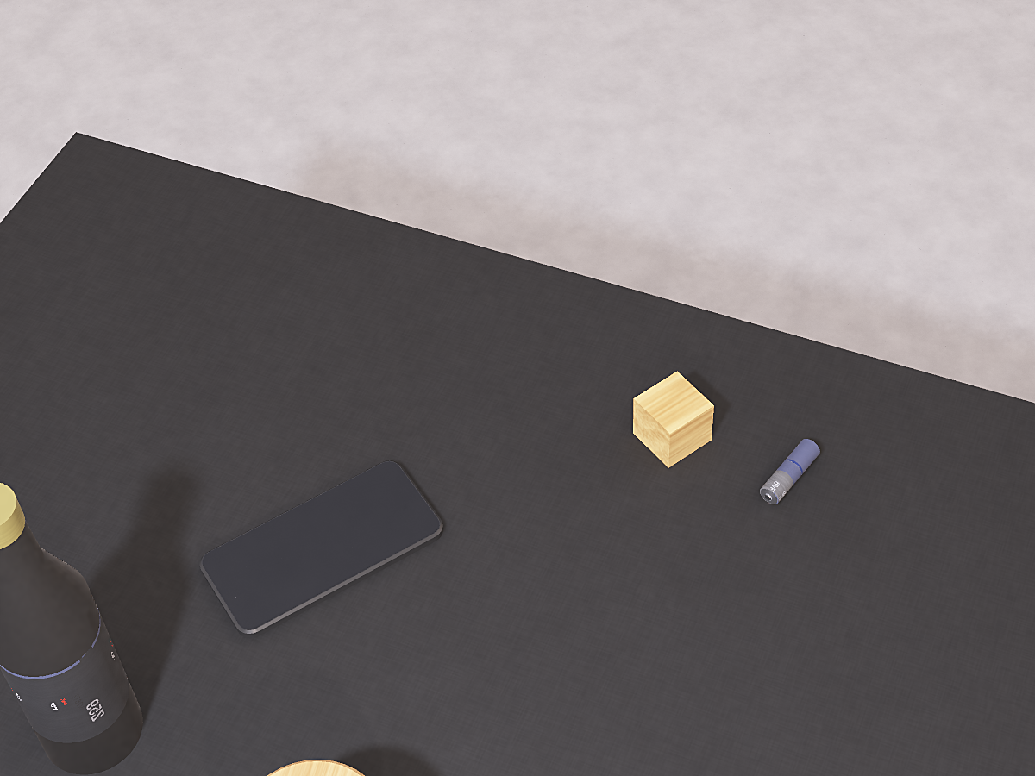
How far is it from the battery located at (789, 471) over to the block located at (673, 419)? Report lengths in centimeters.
Somewhere around 8.2 cm.
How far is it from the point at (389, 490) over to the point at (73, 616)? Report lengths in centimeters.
Somewhere around 26.6 cm.
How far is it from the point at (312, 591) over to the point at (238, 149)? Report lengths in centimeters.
Somewhere around 172.5 cm.
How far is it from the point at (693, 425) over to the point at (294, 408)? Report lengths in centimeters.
Somewhere around 27.3 cm.
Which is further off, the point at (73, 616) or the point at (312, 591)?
It's the point at (312, 591).
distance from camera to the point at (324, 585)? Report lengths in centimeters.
The depth is 108.6 cm.
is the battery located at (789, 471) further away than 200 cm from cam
no
